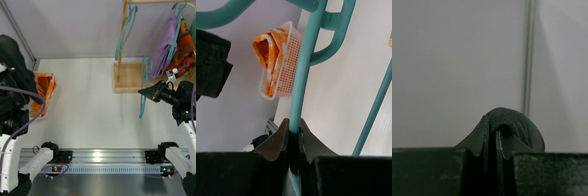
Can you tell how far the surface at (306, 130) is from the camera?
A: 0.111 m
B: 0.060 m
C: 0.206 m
A
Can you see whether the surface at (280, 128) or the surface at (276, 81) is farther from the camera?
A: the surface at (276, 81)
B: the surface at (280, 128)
A
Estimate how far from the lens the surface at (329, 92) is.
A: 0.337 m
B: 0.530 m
B
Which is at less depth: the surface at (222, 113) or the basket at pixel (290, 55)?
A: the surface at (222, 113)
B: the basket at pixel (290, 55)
B
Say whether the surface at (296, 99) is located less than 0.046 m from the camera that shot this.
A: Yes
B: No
B
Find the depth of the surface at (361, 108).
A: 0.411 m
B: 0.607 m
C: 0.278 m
A
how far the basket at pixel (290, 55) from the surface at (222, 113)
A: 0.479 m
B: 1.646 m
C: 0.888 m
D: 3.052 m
A
